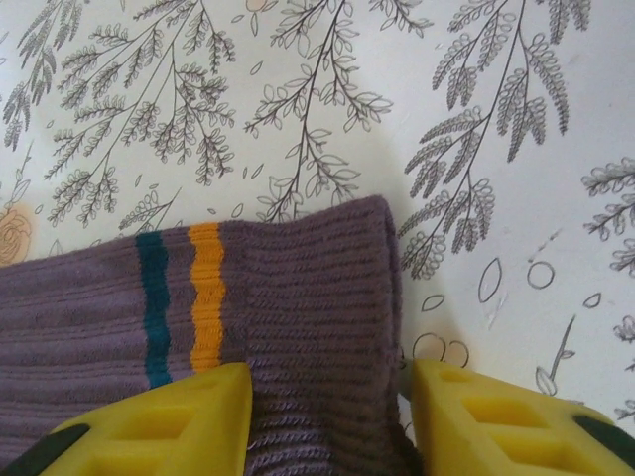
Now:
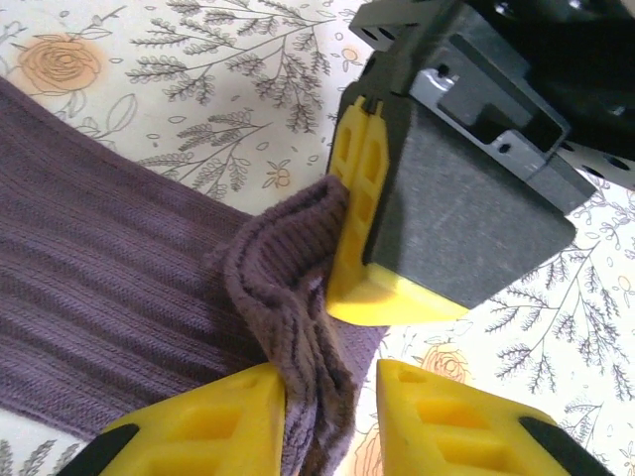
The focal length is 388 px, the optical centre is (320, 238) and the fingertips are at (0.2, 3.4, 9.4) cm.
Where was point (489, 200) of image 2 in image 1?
out of view
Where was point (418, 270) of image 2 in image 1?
out of view
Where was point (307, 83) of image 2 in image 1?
[209, 97]
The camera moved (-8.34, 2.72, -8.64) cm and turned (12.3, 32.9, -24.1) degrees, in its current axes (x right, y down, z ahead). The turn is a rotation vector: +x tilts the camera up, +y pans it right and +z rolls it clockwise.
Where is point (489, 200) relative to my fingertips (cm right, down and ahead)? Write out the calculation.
Same point in image 1: out of view, so can't triangulate
Depth ≈ 8.9 cm
Right of the camera = (x - centre x) × depth / focal length = (489 - 320) × 8.9 / 388 = 3.9 cm
Down from the camera = (y - centre y) × depth / focal length = (200 - 238) × 8.9 / 388 = -0.9 cm
Offset = (right, down, depth) - fingertips = (3.9, -0.9, 8.9) - (0.2, 3.4, 9.4) = (3.7, -4.3, -0.5) cm
Between the fingers? no
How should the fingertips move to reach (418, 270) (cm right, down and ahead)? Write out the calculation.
Same point in image 1: out of view, so can't triangulate
Depth ≈ 9.4 cm
Right of the camera = (x - centre x) × depth / focal length = (418 - 320) × 9.4 / 388 = 2.4 cm
Down from the camera = (y - centre y) × depth / focal length = (270 - 238) × 9.4 / 388 = 0.8 cm
Offset = (right, down, depth) - fingertips = (2.4, 0.8, 9.4) - (0.2, 3.4, 9.4) = (2.2, -2.6, 0.0) cm
Between the fingers? no
